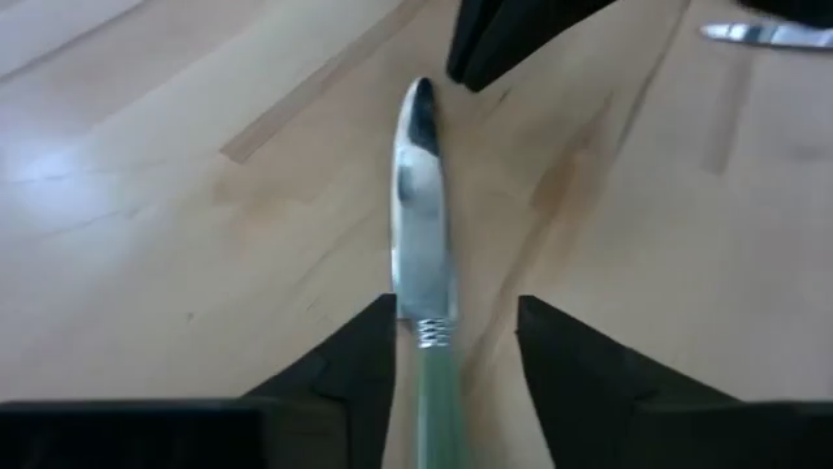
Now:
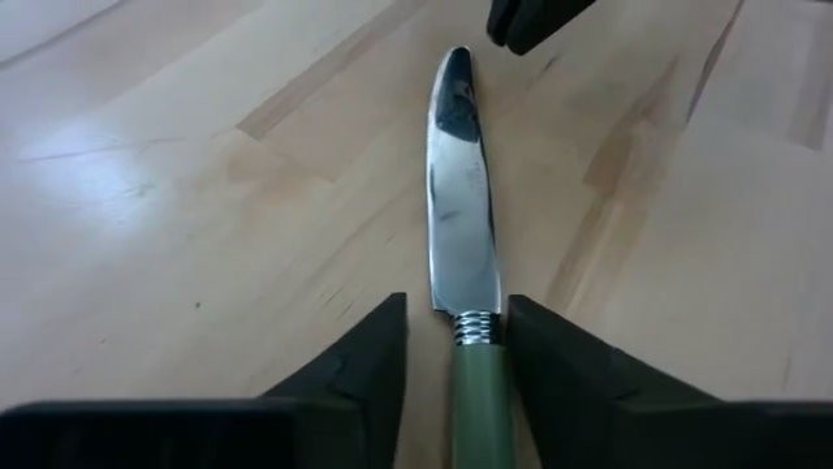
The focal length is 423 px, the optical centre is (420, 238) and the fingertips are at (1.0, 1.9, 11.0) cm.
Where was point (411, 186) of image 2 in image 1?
[379, 207]
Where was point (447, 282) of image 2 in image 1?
[411, 291]
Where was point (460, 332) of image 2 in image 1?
[418, 339]
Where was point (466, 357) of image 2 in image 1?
[425, 361]
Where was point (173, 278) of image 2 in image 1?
[164, 291]
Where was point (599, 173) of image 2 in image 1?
[542, 198]
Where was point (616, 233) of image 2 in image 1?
[553, 250]
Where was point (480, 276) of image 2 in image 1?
[438, 287]
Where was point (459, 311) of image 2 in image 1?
[419, 319]
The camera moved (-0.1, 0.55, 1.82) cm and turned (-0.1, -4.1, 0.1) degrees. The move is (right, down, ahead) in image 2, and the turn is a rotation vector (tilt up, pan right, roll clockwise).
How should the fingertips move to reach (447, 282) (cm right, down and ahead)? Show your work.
In image 1: (411, 291)
Lens distortion: small, but the point shifts too little to triangulate reliably
Depth by eye ≈ 10.9 cm
Right of the camera = (x - centre x) · depth / focal length = (447 - 420) · 10.9 / 423 = 0.7 cm
Down from the camera = (y - centre y) · depth / focal length = (282 - 238) · 10.9 / 423 = 1.1 cm
From the fingertips = (right, down, depth) - fingertips = (0.7, 1.1, 10.9) - (1.0, 1.9, 11.0) = (-0.3, -0.8, -0.1) cm
Between the fingers? yes
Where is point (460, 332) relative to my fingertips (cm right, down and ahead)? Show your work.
In image 1: (418, 339)
Lens distortion: small, but the point shifts too little to triangulate reliably
Depth by eye ≈ 10.3 cm
Right of the camera = (x - centre x) · depth / focal length = (460 - 420) · 10.3 / 423 = 1.0 cm
Down from the camera = (y - centre y) · depth / focal length = (332 - 238) · 10.3 / 423 = 2.3 cm
From the fingertips = (right, down, depth) - fingertips = (1.0, 2.3, 10.3) - (1.0, 1.9, 11.0) = (0.0, 0.4, -0.7) cm
Between the fingers? yes
